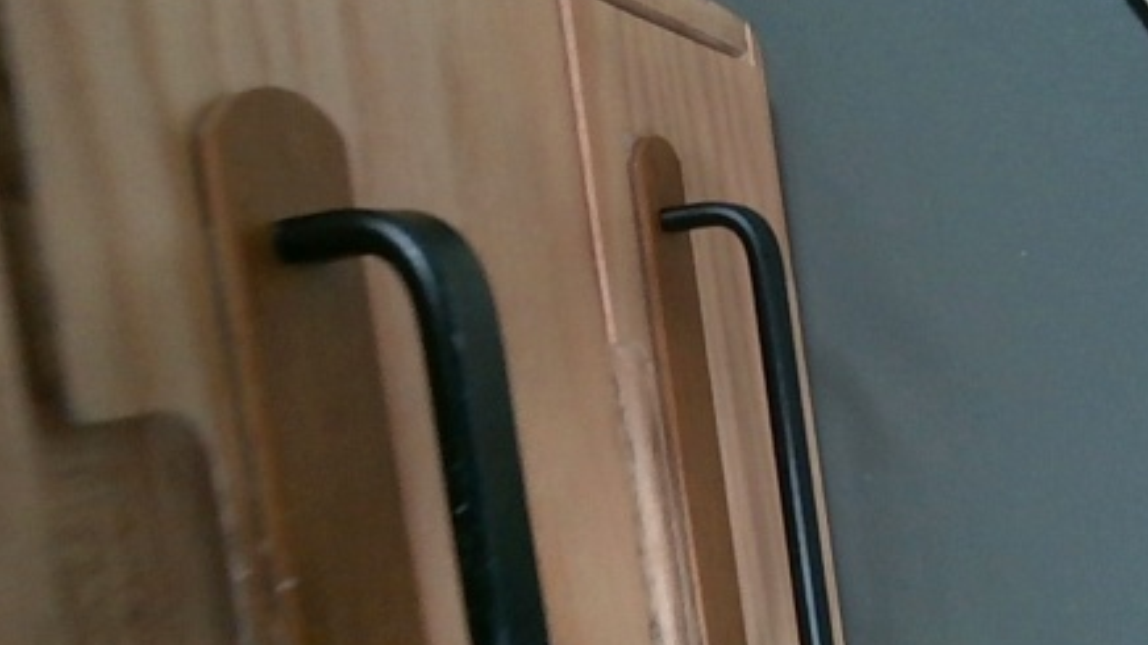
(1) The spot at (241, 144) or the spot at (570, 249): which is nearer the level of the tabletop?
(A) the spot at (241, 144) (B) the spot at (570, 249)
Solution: (B)
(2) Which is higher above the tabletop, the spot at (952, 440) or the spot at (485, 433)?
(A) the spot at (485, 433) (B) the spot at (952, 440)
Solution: (A)
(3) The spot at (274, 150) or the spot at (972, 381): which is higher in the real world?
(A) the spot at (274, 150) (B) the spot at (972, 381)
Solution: (A)
